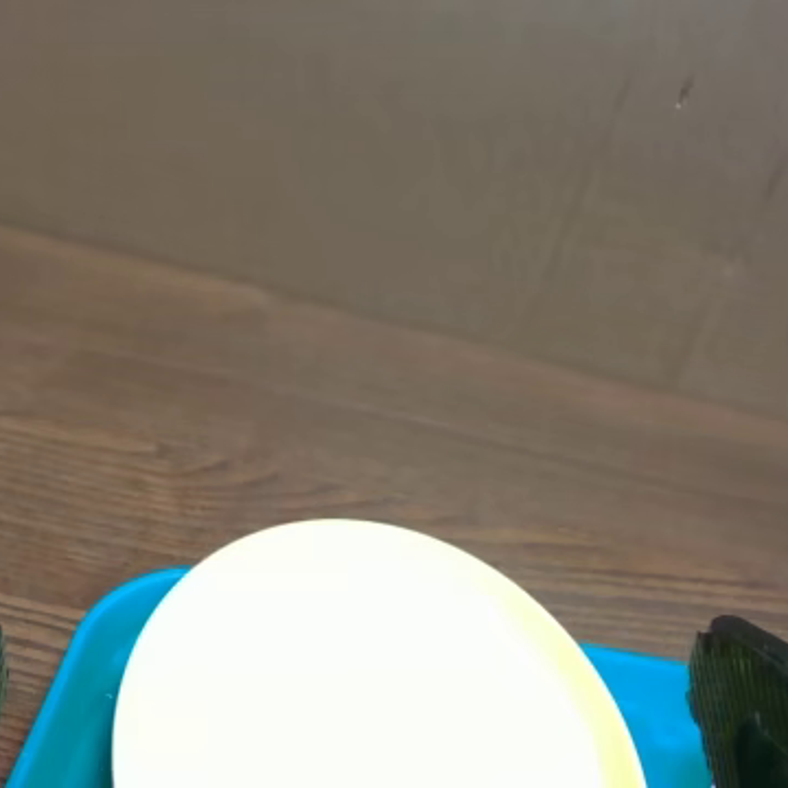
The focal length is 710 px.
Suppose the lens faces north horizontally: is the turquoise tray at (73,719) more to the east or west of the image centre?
West.

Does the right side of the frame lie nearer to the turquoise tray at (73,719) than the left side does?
No.

